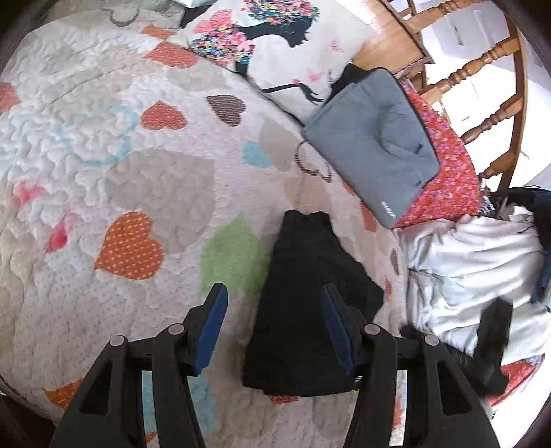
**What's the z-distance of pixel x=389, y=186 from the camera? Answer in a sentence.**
It's 50.1 cm away.

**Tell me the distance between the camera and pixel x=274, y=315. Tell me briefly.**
18.3 cm from the camera.

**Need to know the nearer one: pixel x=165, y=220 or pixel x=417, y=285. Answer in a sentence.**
Pixel x=165, y=220 is nearer.

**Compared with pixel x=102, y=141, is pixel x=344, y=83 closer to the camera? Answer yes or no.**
no

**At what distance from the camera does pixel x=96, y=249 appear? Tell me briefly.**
Depth: 11.7 cm.

